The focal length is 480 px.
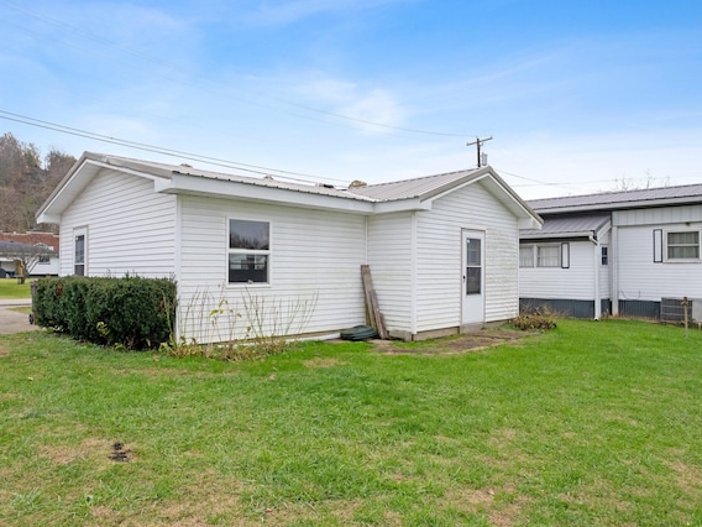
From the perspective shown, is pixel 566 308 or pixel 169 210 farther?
pixel 566 308

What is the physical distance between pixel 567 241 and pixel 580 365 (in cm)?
858

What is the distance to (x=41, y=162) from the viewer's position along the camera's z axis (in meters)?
45.4

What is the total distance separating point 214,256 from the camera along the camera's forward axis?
7.74m

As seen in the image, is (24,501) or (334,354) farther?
(334,354)

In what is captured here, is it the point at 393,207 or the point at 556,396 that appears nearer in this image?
the point at 556,396

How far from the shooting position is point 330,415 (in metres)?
4.40

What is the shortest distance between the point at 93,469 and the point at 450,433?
269 cm

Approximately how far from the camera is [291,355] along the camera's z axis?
7.50m

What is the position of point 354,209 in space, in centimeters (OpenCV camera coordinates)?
(6, -104, 931)

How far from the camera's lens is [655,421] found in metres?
4.54

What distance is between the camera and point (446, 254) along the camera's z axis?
10.1m

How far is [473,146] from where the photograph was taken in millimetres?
23002

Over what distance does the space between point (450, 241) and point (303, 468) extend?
7.61 metres

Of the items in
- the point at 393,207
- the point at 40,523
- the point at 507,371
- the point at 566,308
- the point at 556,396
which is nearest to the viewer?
the point at 40,523

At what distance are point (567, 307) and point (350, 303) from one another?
8.35 m

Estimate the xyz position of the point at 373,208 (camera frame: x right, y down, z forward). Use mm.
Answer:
(449, -1086, 9552)

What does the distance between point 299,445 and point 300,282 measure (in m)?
5.43

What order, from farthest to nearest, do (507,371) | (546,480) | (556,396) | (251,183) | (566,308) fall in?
1. (566,308)
2. (251,183)
3. (507,371)
4. (556,396)
5. (546,480)

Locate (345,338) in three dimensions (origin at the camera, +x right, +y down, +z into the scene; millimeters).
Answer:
(-110, 1445, 9320)

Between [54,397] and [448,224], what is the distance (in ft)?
25.1

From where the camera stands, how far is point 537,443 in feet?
12.8

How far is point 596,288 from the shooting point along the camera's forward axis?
1425cm
